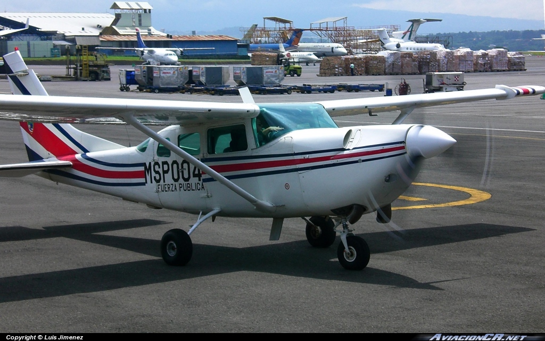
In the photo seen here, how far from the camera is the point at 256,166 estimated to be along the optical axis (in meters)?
8.62

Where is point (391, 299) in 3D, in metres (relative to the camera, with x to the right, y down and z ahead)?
(1.37, 1.49, 7.02)

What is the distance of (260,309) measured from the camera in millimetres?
6746

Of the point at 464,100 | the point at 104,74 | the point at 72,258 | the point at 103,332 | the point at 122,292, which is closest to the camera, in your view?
the point at 103,332

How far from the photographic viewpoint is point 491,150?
19656 millimetres

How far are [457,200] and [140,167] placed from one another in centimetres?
708

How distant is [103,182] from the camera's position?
34.2 ft

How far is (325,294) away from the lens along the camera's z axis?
23.7 ft

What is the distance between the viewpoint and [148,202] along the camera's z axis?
10.0 metres

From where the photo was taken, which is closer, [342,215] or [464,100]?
[342,215]

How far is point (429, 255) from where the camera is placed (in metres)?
9.10

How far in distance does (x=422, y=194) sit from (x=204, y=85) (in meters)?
38.7

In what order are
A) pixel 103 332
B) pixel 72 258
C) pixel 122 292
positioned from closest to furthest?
pixel 103 332 < pixel 122 292 < pixel 72 258

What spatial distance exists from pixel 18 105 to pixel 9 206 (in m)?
6.69

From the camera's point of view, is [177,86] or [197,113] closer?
[197,113]

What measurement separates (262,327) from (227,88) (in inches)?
1654

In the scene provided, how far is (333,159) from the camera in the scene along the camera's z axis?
7.79 metres

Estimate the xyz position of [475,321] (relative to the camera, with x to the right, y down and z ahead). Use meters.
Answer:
(2.08, 1.55, 6.27)

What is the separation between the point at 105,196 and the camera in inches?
574

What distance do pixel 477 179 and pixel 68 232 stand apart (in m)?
10.1

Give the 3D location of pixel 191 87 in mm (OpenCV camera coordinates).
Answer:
(-6389, -6579, 48406)

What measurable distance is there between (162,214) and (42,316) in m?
6.11

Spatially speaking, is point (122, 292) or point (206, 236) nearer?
point (122, 292)
